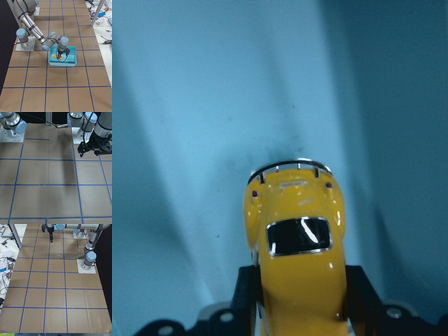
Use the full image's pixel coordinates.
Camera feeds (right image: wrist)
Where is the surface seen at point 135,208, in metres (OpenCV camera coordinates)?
(-0.080, 0.022, 0.178)

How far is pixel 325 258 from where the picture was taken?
0.444ft

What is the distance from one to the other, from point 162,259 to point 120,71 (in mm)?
106

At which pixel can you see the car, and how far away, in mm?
(295, 258), 135 mm

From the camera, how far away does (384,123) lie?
0.572 ft

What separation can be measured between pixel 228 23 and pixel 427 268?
18.3cm

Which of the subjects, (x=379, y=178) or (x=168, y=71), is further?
(x=379, y=178)

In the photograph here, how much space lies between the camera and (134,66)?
0.16 meters

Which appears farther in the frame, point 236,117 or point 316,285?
point 236,117

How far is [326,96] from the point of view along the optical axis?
0.552ft

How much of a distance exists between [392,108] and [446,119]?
0.03m

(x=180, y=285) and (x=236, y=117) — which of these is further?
(x=180, y=285)

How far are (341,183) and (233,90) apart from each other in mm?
77

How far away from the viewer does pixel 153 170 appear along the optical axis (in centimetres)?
17.3

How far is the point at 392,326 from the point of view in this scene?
0.10 metres

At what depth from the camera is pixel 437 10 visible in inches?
6.29

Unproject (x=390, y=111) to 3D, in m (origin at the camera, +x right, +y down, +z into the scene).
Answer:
(0.058, -0.030, 0.173)

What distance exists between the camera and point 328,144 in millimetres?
175
